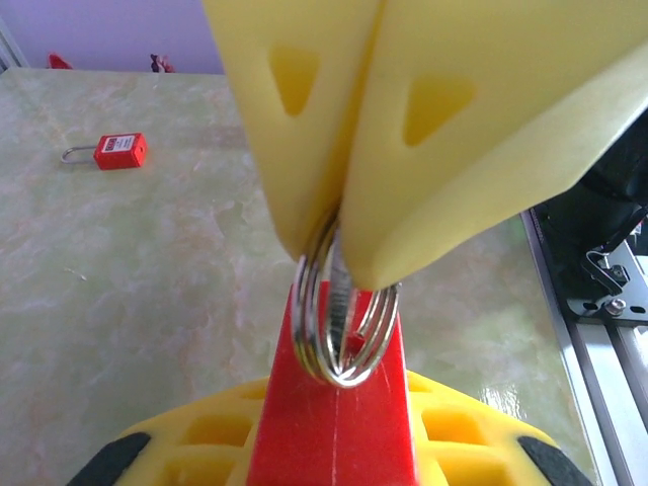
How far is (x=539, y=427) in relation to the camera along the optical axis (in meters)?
0.260

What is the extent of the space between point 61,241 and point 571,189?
45.7 cm

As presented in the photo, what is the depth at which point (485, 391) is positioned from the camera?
0.905ft

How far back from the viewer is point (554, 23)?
0.099 feet

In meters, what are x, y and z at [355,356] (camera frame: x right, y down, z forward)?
(0.005, 0.018, 0.064)

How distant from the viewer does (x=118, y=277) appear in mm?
344

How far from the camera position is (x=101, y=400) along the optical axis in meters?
0.276

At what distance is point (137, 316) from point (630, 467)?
0.357 m

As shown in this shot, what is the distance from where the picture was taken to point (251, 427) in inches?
2.73

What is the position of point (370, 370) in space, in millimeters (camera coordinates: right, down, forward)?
(7, 20, 63)

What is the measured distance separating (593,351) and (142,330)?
34.5 cm

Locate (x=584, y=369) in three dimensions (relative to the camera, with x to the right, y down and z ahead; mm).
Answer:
(189, 92, 286)

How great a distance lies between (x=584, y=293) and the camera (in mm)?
316

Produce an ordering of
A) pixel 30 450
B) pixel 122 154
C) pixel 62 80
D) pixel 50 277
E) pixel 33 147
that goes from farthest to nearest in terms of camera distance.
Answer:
1. pixel 62 80
2. pixel 33 147
3. pixel 122 154
4. pixel 50 277
5. pixel 30 450

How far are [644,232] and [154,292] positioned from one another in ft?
1.478

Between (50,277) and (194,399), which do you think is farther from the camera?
(50,277)

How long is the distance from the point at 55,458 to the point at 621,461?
0.358 meters

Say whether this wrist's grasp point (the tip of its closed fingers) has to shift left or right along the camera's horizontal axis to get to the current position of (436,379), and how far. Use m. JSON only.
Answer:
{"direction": "right", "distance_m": 0.079}

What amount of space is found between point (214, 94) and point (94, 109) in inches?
6.16

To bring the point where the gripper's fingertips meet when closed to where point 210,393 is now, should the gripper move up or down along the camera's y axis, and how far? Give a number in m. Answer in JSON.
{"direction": "down", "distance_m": 0.076}

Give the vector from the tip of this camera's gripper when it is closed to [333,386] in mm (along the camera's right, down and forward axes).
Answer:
(0, -8, -34)

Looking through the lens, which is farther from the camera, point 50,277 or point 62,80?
point 62,80

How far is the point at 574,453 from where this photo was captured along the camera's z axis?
25.0 cm

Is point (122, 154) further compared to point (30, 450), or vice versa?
point (122, 154)

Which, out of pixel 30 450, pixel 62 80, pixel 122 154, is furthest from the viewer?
pixel 62 80

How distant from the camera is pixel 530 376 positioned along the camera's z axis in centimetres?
28.3

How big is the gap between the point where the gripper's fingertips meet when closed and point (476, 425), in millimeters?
39
